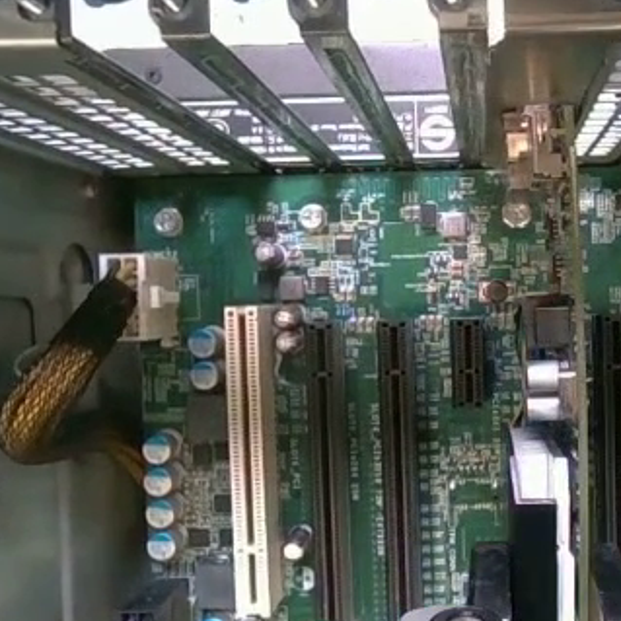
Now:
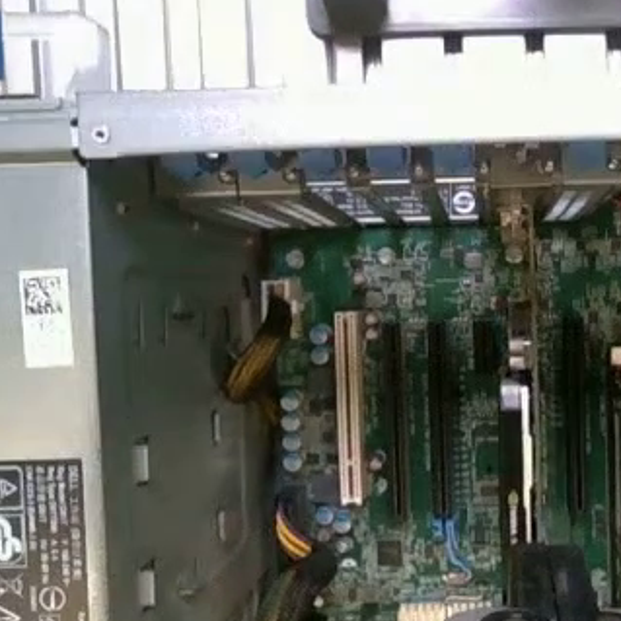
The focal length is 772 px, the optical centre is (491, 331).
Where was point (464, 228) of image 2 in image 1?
[437, 173]
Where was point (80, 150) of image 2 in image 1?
out of view
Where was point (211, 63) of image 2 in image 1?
out of view
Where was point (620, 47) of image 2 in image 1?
out of view
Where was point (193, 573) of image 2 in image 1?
out of view
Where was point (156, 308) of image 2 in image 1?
out of view
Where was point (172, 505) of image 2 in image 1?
out of view
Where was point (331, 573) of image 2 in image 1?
out of view
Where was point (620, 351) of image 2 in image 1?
out of view
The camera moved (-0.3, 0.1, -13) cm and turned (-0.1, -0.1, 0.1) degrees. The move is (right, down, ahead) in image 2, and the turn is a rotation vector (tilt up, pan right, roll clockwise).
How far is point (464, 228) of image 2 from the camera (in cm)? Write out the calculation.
Same point in image 1: (437, 173)
Lens distortion: small
Corrected for the turn = (437, 173) rotated by (0.1, 0.1, -0.1) degrees = (438, 172)
Parallax in y = 172 - 228 = -56 px
Pixels from centre = 172 - 331 = -159 px
Depth = (focal length * move down - pixels from centre * move ahead) / parallax = (772 * 0.1 - (-159) * (-13)) / (-56) = (77.2 - 2067) / (-56) = -1989.8 / (-56) = 35.5 cm
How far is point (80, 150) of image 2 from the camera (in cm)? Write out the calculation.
Same point in image 1: out of view, so can't triangulate
Depth ~ 19.9 cm
